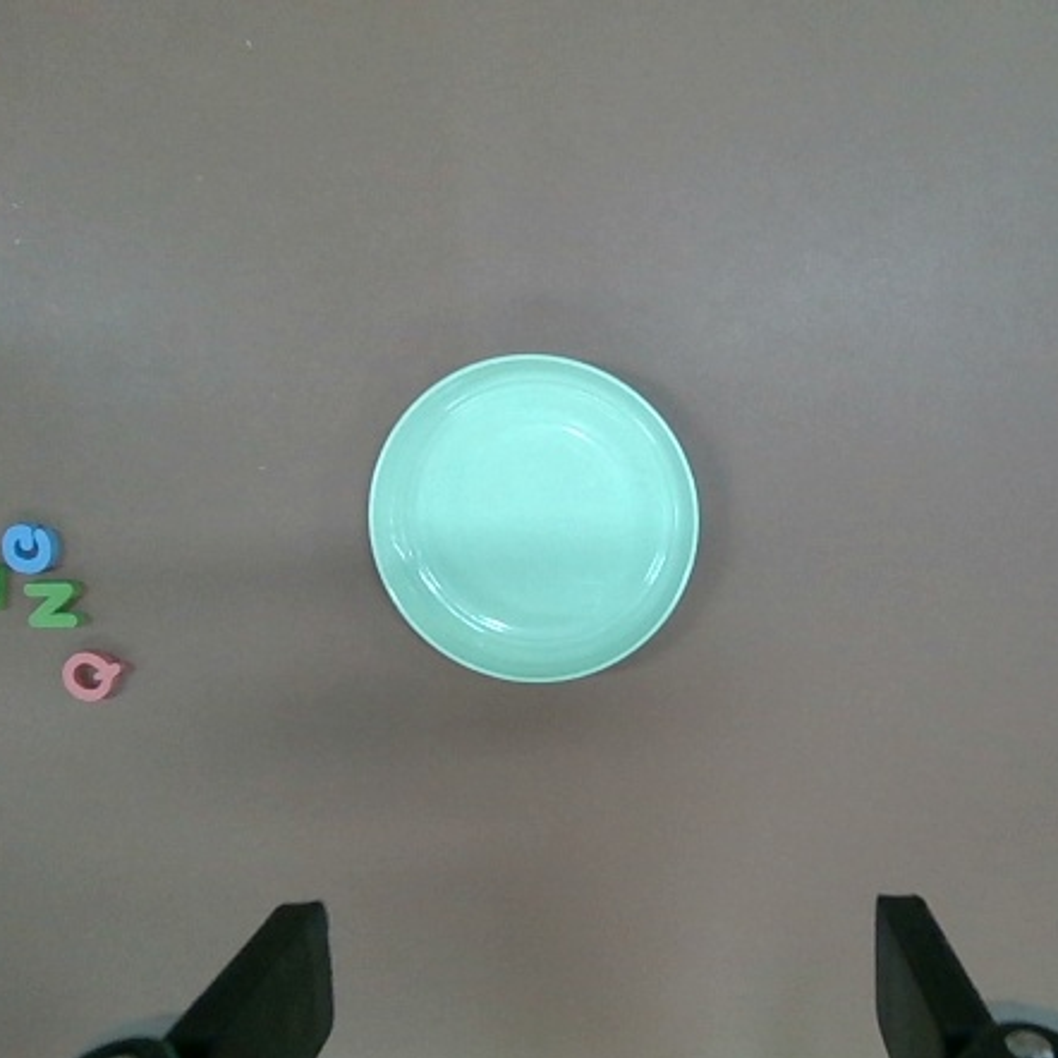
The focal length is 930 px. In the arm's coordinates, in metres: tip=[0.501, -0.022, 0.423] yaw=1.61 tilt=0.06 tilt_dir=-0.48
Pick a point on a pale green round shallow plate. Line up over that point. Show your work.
Pale green round shallow plate: pixel (532, 489)
Spot straight below the gripper: (661, 559)
Offset right in the picture ≈ -0.078 m
Offset up in the picture ≈ 0.044 m
Picture right, in the arm's axes = (cos(yaw), sin(yaw)) = (cos(1.61), sin(1.61)) = (-0.039, 0.999)
Picture up, in the arm's axes = (-sin(yaw), cos(yaw)) = (-0.999, -0.039)
Move = offset right × picture right + offset up × picture up = -0.078 × (-0.039, 0.999) + 0.044 × (-0.999, -0.039) = (-0.041, -0.080) m
Target = tip + move = (0.501, -0.022) + (-0.041, -0.080) = (0.460, -0.102) m
Length of the move = √((-0.041)² + (-0.080)²) = 0.090 m
Lined up before moving (within 0.02 m)? 0.090 ≥ 0.02, so no
